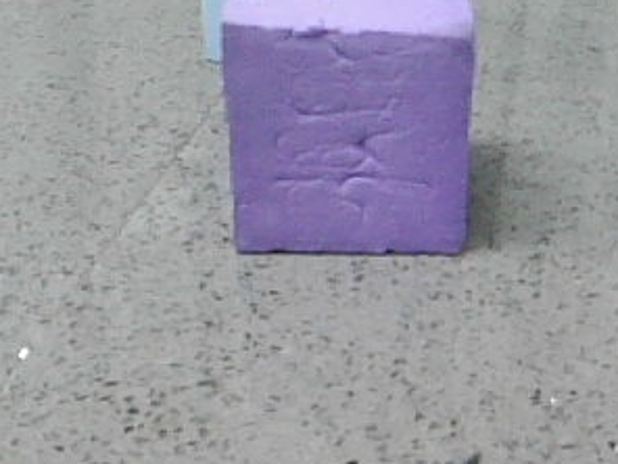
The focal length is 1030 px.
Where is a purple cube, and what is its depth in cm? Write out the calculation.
Pixel: (347, 44)
Opposite edges: (226, 99), (470, 99)
Apparent span = 470 - 226 = 244 px
Actual span ≈ 5.7 cm
Depth = focal length * actual span / apparent span = 1030 * 5.7 / 244 = 24.1 cm
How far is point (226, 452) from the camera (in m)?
0.203
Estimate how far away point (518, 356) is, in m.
0.233
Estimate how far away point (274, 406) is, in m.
0.216
